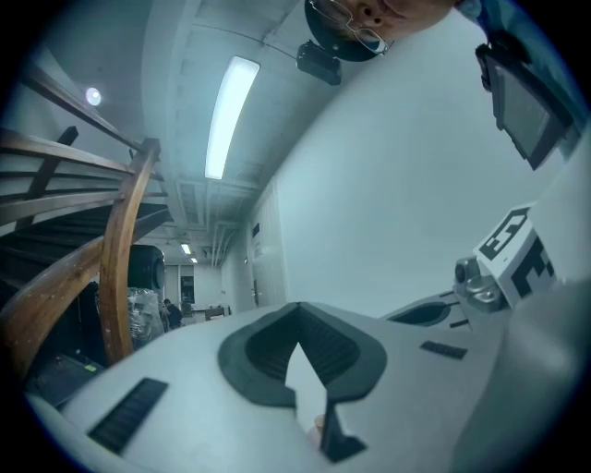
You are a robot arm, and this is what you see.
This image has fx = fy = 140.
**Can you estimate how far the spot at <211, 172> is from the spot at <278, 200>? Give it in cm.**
approximately 69.8cm

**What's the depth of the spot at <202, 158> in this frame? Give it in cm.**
approximately 117.7cm

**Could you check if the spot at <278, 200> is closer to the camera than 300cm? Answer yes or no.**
yes

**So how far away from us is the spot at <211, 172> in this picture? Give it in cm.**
approximately 111.4cm

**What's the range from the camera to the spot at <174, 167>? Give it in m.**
approximately 1.025m

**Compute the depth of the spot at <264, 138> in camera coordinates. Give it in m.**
approximately 1.140m

